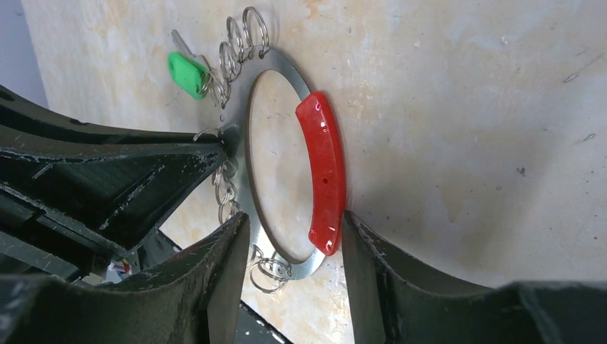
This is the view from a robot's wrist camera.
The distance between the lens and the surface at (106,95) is 33.2 centimeters.
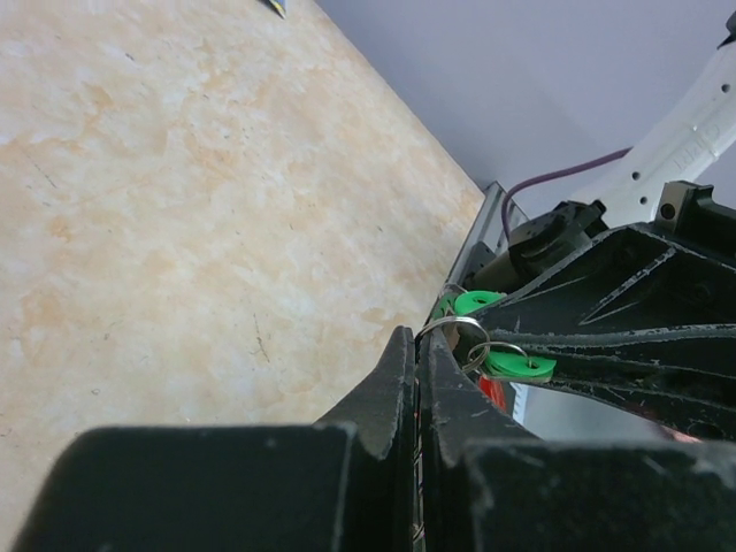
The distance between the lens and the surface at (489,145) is 72.9 centimeters.
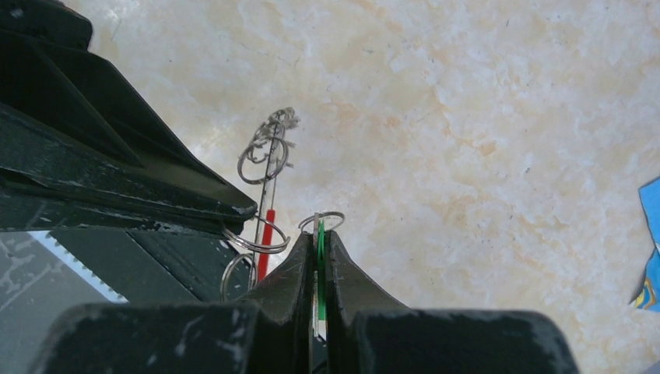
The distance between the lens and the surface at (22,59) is 9.5 centimeters.
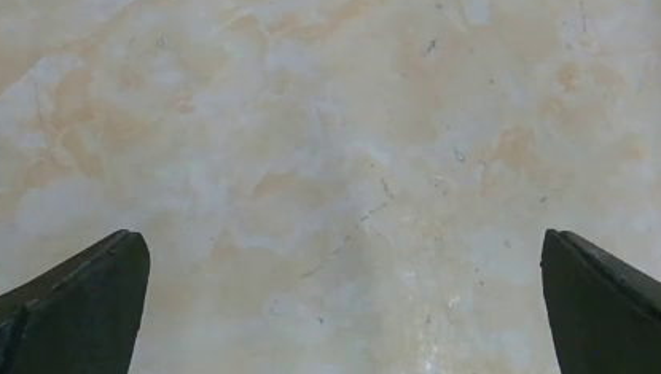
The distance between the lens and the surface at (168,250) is 27.9 centimeters.
